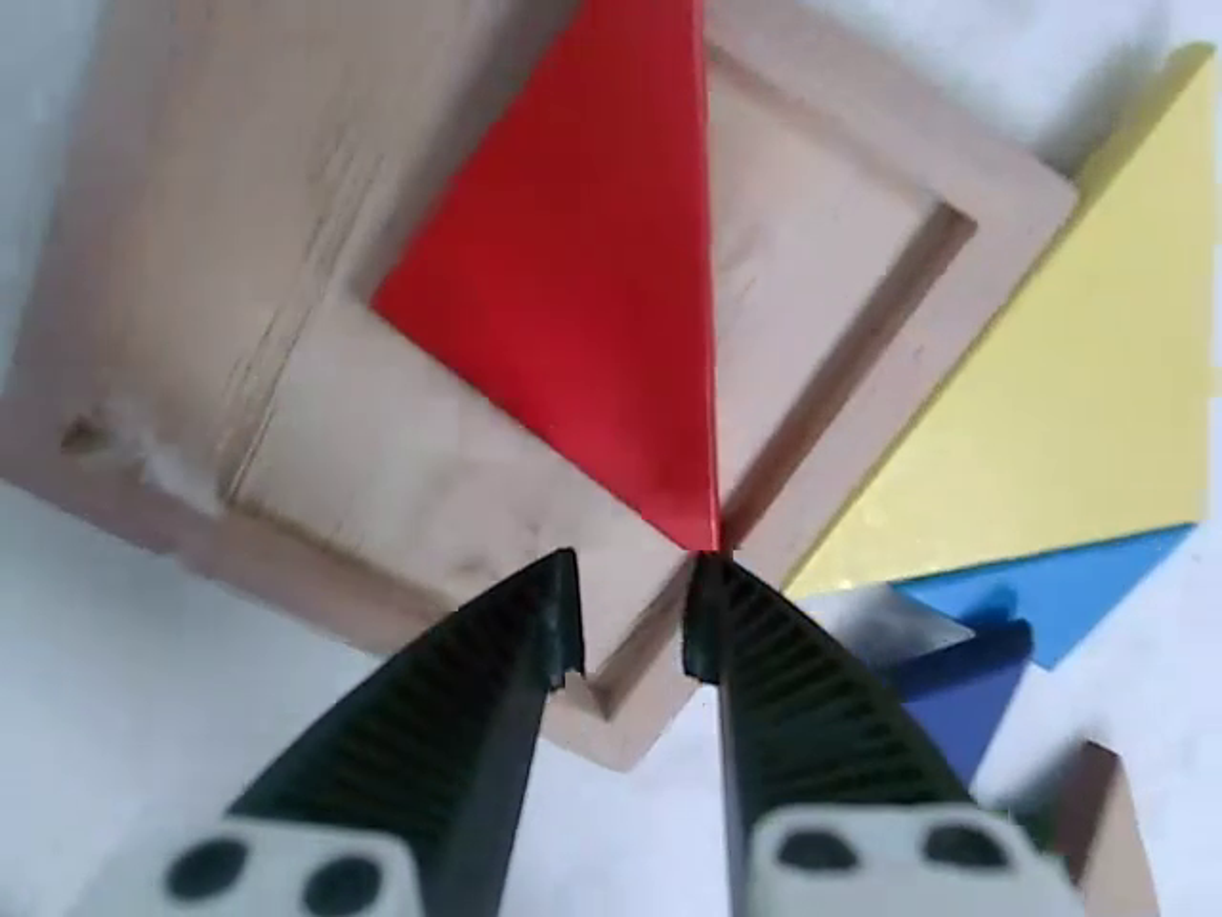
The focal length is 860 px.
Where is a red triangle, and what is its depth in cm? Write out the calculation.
Location: (583, 268)
Edges: (382, 284), (710, 274)
Size in the image = sqrt((710 - 382)**2 + (284 - 274)**2) = 328 px
True size ~ 5.0 cm
Distance from the camera = focal length * true size / size in the image = 860 * 5.0 / 328 = 13.1 cm
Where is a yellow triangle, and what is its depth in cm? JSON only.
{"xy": [1041, 402], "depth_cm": 13.0}
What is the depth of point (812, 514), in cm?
14.2
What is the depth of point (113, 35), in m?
0.12
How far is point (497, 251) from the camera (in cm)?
12.7
